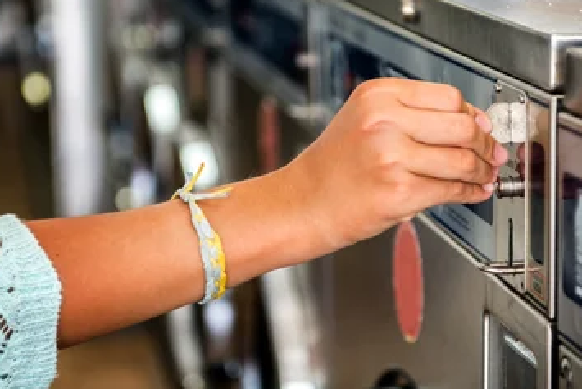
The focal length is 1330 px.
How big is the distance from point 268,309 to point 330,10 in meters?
0.50

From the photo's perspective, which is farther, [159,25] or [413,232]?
[159,25]

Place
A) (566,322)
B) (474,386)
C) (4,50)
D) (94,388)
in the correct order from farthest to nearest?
(4,50), (94,388), (474,386), (566,322)

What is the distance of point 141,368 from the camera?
3.19 m

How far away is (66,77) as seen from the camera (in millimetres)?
4025

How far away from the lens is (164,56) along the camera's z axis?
122 inches

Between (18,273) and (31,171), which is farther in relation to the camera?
(31,171)

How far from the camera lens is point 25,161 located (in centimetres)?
493

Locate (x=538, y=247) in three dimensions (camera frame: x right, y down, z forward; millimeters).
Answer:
(160, 34, 865)

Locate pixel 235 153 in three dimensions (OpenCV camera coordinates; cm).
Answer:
(-9, -7, 224)

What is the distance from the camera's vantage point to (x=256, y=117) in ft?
6.57

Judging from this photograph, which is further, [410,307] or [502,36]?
[410,307]

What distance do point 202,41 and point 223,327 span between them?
21.8 inches

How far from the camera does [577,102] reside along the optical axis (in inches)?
30.8

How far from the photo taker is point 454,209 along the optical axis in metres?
1.04

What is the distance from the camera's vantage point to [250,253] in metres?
0.93

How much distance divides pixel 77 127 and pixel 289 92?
7.81 ft

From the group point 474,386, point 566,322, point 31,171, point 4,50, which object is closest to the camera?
point 566,322

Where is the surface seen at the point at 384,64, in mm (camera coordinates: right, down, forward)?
(86, -119, 1224)

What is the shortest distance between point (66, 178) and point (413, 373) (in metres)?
2.96

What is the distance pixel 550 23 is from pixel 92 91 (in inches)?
128

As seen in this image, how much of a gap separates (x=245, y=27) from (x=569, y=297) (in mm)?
1341

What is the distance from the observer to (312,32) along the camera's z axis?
5.16 ft
